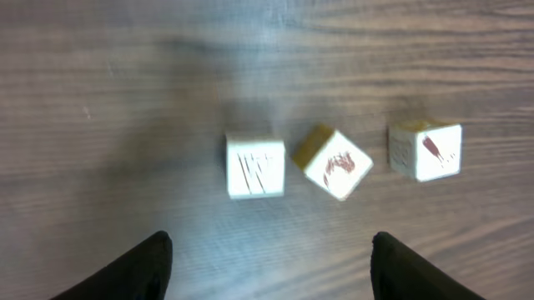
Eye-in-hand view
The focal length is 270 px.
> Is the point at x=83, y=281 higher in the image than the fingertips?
No.
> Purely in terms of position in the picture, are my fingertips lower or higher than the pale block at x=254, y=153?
In the picture, the fingertips appear lower than the pale block at x=254, y=153.
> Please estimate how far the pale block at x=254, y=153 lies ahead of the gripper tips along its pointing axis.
It's 5.5 centimeters.
